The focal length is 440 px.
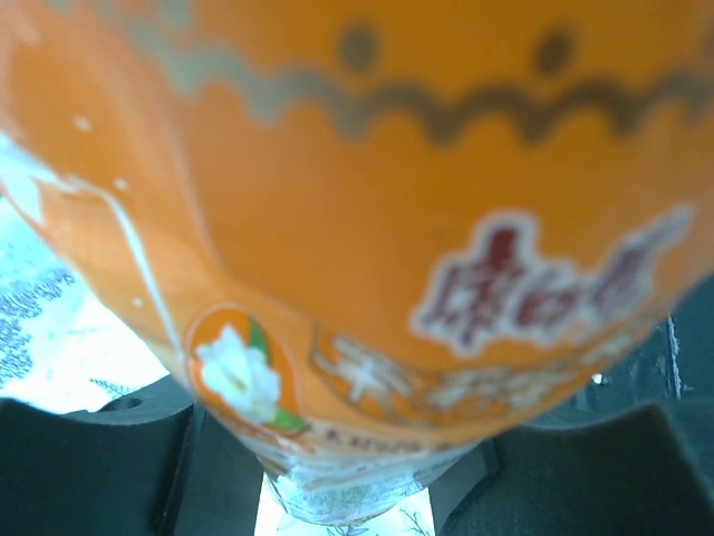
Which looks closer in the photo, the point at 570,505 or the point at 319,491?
the point at 570,505

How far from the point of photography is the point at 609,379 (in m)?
0.229

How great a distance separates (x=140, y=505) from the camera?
6.0cm

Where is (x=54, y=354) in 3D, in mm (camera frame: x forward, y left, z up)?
(220, 149, -42)

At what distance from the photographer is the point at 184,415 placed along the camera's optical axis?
0.071m

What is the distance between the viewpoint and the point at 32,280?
0.239 m

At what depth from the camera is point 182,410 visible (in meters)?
0.071

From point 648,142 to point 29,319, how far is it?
0.274 m

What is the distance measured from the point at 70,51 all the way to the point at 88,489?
46 millimetres

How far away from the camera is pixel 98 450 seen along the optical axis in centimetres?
5.0

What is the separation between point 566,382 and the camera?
0.061 m

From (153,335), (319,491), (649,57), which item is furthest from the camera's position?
(319,491)

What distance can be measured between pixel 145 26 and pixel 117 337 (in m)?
0.219

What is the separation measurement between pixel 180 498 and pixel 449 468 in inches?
2.05

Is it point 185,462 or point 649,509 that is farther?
point 185,462

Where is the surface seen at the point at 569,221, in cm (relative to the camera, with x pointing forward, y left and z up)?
(4.5, -2.3, 0.5)

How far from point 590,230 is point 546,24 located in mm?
21

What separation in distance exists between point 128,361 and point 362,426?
0.640ft

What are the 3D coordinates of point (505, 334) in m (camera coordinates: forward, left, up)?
(0.052, -0.019, -0.007)

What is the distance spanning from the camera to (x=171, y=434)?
6.7cm

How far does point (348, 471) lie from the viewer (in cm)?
7.9

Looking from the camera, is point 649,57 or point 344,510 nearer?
point 649,57

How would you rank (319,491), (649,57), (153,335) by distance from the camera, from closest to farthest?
(649,57)
(153,335)
(319,491)
